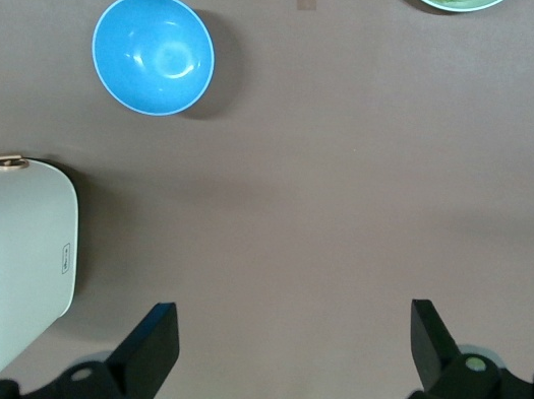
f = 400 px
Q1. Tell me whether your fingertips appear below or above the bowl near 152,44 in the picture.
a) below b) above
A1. a

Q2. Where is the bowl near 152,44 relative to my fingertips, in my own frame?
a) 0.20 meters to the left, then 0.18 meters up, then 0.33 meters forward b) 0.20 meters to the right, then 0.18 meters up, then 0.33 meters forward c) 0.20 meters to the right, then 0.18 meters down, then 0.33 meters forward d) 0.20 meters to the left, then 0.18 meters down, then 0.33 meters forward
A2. a

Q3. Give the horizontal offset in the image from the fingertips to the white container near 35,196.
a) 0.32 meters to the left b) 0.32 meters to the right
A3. a

